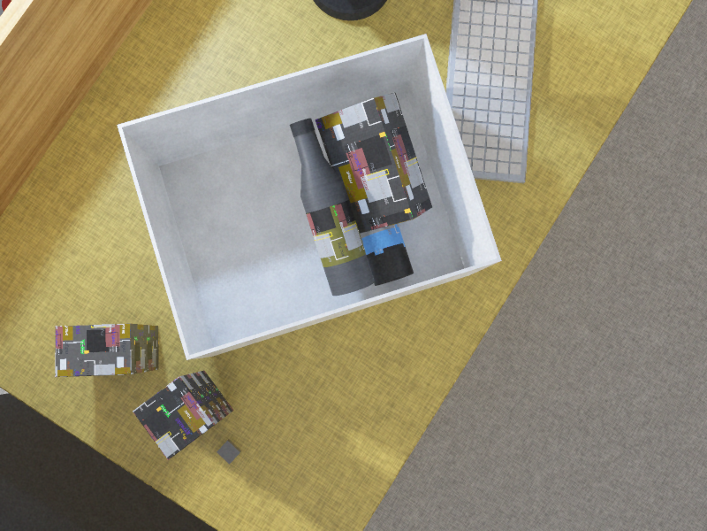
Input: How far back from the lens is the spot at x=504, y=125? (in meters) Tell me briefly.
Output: That's 1.196 meters.
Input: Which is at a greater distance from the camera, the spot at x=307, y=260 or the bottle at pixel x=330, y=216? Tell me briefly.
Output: I think the spot at x=307, y=260.
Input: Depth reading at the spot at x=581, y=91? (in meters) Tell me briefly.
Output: I'd say 1.220 meters.
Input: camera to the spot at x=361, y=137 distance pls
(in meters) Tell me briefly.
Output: The depth is 1.023 meters.
